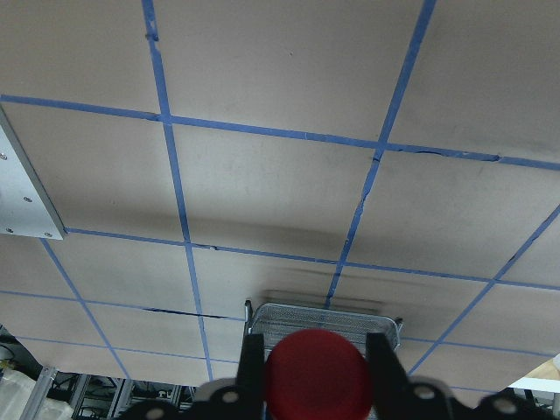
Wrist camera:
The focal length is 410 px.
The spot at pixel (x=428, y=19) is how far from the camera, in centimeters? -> ~34.6 cm.
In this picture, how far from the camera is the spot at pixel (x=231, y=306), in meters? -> ~0.778 m.
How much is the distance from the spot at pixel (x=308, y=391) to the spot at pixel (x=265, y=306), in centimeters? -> ~60.7 cm.
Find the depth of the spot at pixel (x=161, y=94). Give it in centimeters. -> ~42.7 cm.
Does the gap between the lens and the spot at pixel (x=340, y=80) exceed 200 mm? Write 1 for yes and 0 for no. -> 1
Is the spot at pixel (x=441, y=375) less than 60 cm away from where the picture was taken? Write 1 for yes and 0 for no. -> 0
